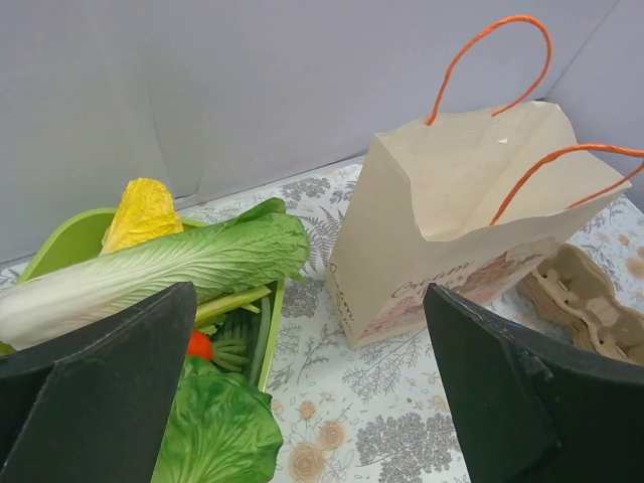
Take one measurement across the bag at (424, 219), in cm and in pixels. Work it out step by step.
Actual size ≈ 32.0 cm
Endpoints: (333, 297), (558, 107)
Apparent size = √((558 - 333)² + (297 - 107)²) = 294 px
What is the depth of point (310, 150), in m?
0.627
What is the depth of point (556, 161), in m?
0.376
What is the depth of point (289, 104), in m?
0.531
